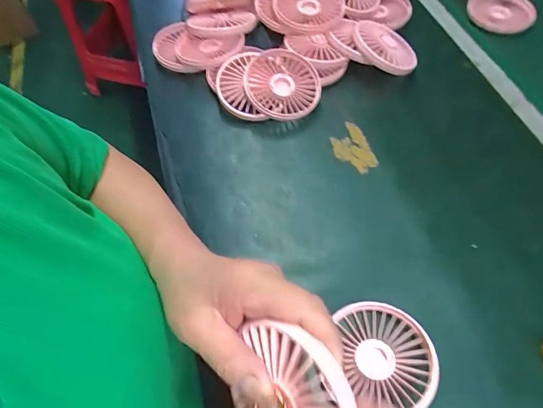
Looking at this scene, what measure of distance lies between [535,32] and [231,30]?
0.620 m

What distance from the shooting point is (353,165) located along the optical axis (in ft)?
1.304

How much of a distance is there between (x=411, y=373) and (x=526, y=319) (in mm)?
117

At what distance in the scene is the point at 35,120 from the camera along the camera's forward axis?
0.826 ft

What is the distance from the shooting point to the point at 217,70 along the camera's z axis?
1.438ft

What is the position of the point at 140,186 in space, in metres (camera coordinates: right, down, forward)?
(-0.119, -0.016, 0.333)

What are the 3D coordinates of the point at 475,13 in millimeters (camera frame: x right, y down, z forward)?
(309, -288, 554)

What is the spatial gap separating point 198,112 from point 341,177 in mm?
185

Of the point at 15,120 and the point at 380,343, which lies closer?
the point at 15,120

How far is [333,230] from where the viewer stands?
0.356 m

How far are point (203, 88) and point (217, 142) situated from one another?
8.3cm

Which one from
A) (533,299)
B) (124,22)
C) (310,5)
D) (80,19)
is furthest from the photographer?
(80,19)

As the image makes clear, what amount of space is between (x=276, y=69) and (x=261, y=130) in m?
0.074

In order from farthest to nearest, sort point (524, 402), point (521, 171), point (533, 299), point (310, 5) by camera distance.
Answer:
1. point (310, 5)
2. point (521, 171)
3. point (533, 299)
4. point (524, 402)

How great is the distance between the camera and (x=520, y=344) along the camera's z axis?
0.991 feet

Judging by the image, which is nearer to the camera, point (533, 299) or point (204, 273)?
point (204, 273)

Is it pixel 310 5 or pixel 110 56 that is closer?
pixel 310 5

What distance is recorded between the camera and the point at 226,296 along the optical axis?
20.4cm

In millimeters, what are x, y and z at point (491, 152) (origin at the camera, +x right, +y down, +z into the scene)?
(240, -56, 400)

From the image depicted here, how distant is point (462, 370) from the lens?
0.294m

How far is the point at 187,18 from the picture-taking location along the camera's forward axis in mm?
480

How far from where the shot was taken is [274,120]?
415 millimetres

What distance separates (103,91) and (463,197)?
122.1cm
